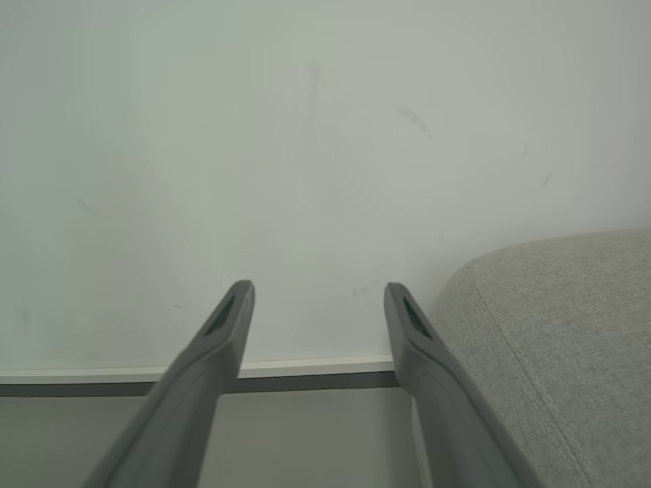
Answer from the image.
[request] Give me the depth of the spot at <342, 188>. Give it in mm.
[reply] The estimated depth of the spot at <342, 188> from the camera is 413 mm.
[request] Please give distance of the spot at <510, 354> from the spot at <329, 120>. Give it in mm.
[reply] The estimated distance from the spot at <329, 120> to the spot at <510, 354> is 295 mm.
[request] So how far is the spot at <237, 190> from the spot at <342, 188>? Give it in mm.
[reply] The straight-line distance between the spot at <237, 190> and the spot at <342, 188> is 131 mm.
